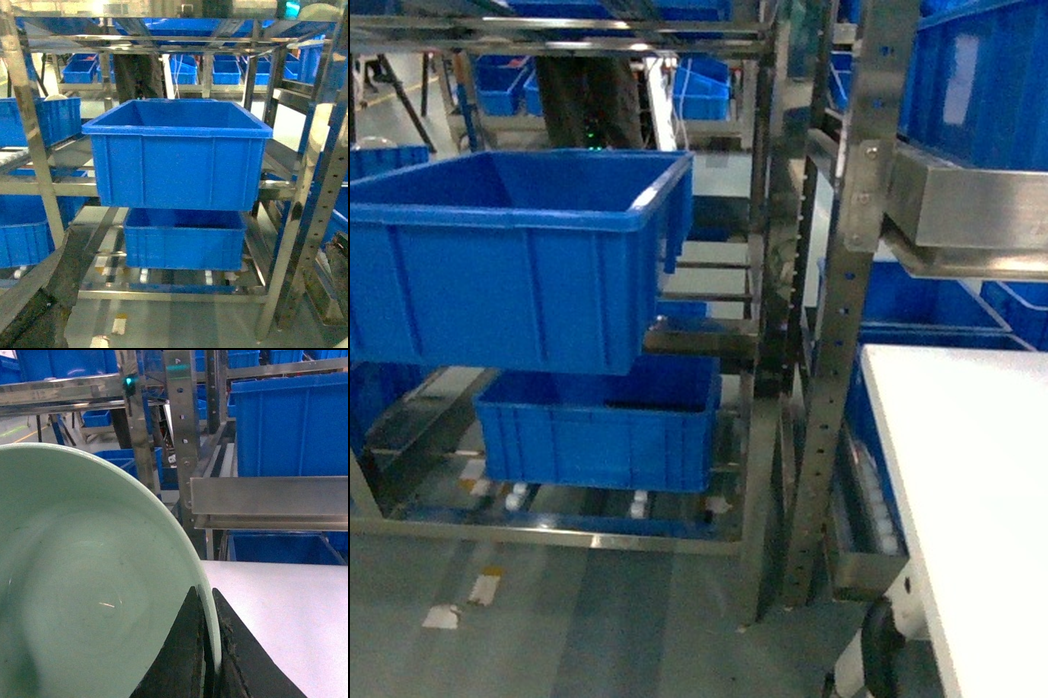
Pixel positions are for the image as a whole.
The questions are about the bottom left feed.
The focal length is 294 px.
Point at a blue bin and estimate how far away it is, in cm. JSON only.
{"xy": [317, 425], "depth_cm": 46.0}
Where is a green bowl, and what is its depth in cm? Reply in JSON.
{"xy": [63, 582], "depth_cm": 13.0}
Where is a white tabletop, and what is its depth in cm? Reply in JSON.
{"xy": [317, 625], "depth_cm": 47.1}
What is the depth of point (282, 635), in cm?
46.3
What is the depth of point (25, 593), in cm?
13.3
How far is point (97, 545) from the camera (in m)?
0.12
